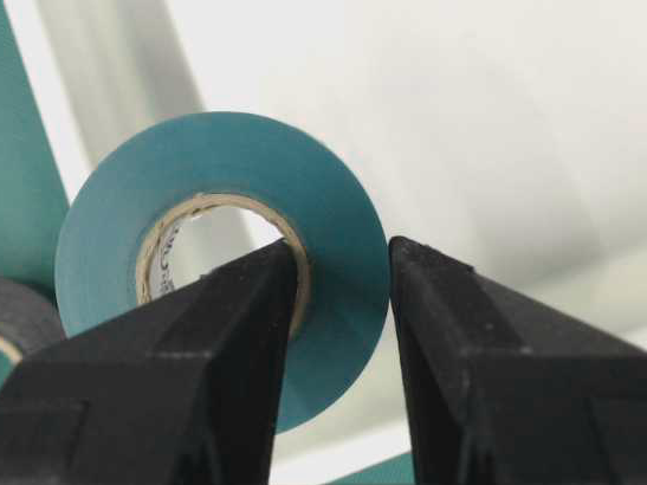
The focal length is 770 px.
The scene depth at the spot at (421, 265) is 5.2 inches.
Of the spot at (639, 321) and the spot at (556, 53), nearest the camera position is the spot at (639, 321).
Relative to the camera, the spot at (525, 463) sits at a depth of 3.0 inches.
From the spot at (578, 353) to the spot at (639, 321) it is 5.4 inches.
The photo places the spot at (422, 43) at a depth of 10.0 inches.
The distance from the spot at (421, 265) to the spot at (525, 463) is 2.3 inches.
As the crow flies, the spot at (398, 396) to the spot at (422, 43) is 4.6 inches.
